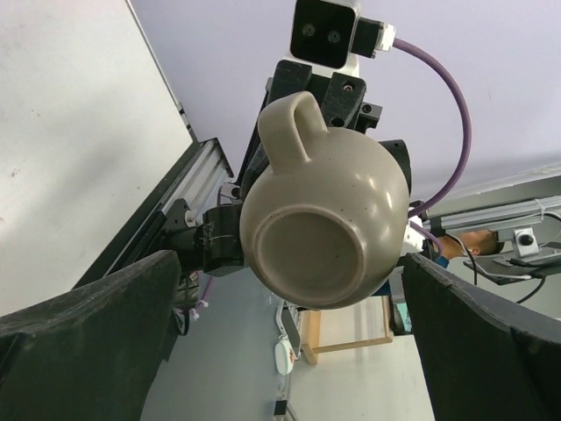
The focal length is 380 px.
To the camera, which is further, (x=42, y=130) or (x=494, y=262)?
(x=494, y=262)

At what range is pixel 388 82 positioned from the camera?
69.3cm

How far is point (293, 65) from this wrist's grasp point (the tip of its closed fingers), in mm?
145

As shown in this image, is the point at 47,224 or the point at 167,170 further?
the point at 167,170

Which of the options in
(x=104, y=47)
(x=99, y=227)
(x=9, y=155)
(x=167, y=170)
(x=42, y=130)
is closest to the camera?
(x=9, y=155)

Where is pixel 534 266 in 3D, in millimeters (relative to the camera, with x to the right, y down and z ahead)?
(452, 99, 643)

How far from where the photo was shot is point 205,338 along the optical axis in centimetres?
60.5

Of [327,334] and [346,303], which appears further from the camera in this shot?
[327,334]

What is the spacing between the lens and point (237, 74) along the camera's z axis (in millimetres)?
688

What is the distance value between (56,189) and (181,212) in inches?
8.29

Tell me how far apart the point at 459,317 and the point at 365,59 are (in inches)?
26.09

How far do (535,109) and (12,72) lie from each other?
825mm

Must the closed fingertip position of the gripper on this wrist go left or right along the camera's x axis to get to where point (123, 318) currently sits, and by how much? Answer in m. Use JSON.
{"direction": "left", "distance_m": 0.047}

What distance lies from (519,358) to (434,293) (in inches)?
1.74

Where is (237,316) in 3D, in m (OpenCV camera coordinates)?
(-0.080, 0.202, 0.727)

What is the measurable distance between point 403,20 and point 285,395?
0.805 m

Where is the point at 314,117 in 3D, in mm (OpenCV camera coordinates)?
(13, -35, 142)

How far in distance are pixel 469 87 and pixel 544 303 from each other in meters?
2.436

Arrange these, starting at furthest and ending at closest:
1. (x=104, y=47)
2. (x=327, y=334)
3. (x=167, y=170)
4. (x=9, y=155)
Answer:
(x=327, y=334) > (x=167, y=170) > (x=104, y=47) > (x=9, y=155)

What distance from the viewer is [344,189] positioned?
124 mm

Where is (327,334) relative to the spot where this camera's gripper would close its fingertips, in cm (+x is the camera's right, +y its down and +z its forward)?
(35.5, 92.2, 269.8)

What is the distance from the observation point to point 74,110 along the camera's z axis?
0.444 m

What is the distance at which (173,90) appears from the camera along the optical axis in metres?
0.719

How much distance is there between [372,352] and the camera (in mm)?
2657

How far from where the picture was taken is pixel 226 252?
18.12 inches

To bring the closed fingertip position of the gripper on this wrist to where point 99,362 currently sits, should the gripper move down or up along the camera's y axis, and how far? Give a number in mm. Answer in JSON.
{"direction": "down", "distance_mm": 18}

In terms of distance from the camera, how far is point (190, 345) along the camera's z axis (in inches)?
22.20
